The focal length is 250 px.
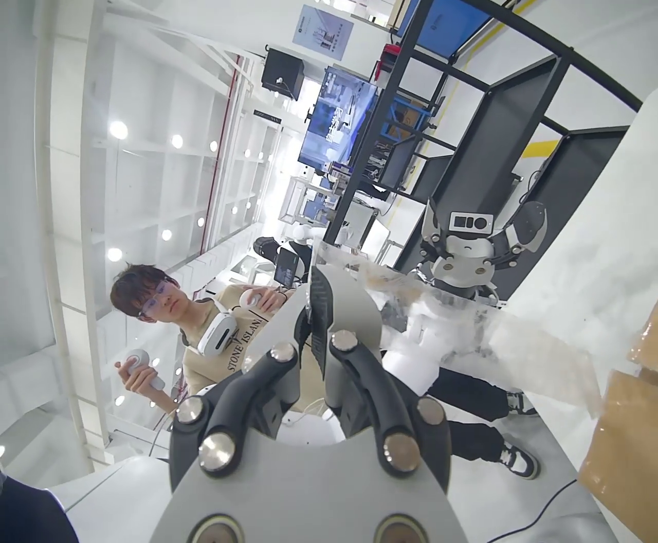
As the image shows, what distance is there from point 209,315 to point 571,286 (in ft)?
3.069

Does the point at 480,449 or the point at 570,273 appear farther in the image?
the point at 480,449

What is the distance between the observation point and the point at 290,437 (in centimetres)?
42.0

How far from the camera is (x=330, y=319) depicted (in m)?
0.098

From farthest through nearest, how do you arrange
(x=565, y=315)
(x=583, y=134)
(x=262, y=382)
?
(x=583, y=134), (x=565, y=315), (x=262, y=382)

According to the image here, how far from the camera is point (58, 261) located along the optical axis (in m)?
2.398

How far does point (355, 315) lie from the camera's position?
0.097 metres

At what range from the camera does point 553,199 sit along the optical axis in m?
0.789

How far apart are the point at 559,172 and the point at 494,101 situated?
1.143ft

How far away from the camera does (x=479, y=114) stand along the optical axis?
748 millimetres

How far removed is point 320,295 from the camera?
10.8 cm

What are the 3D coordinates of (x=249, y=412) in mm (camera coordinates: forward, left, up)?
(65, 20, -37)

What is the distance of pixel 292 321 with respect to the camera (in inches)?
3.99

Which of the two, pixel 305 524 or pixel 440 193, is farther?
pixel 440 193

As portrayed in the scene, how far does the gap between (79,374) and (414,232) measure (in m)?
4.169

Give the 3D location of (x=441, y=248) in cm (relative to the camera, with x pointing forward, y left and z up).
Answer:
(31.9, -15.2, 2.9)

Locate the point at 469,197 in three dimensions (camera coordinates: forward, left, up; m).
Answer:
(0.671, -0.403, 0.207)

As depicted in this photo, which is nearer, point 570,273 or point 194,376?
point 570,273

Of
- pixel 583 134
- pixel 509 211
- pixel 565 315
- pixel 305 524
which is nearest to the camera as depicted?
pixel 305 524

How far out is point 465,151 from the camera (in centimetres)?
78.9

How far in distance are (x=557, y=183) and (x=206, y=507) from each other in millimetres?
1159

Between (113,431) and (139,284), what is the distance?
4112 mm

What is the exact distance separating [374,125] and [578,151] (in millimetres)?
745
